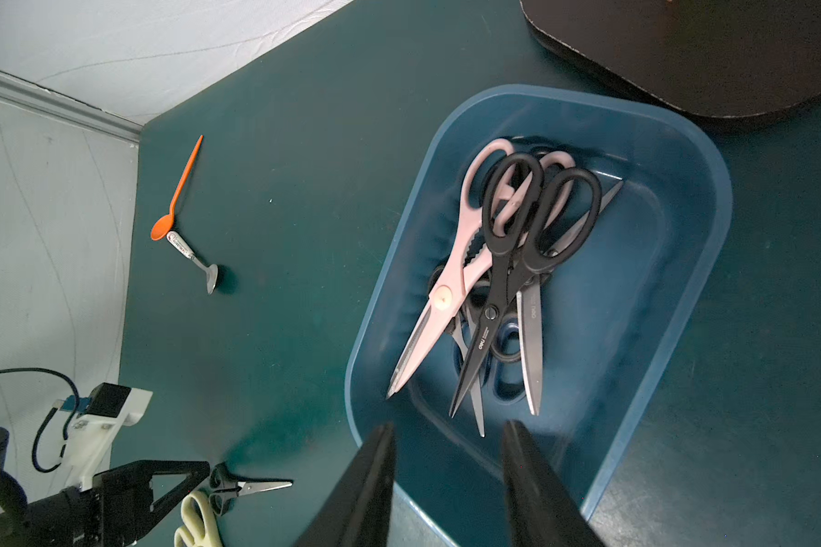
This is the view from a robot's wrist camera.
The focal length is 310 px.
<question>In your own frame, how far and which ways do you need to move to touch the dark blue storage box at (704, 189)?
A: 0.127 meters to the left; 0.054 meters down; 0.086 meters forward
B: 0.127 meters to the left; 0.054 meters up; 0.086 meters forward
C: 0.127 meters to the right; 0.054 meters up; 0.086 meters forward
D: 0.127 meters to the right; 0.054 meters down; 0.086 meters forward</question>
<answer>C: 0.127 meters to the right; 0.054 meters up; 0.086 meters forward</answer>
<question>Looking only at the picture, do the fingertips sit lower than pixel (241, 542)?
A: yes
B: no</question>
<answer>B: no</answer>
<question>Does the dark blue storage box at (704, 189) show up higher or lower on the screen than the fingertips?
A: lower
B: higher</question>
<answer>B: higher</answer>
